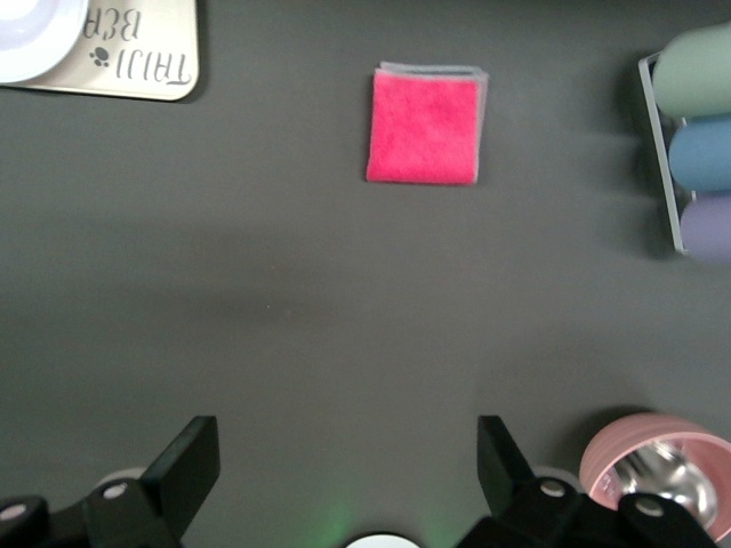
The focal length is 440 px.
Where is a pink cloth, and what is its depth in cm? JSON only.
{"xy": [427, 107], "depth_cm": 46.2}
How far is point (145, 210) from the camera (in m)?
0.515
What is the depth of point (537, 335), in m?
0.557
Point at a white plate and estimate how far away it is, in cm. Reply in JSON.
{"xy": [39, 29], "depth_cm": 45.7}
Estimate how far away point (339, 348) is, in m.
0.567
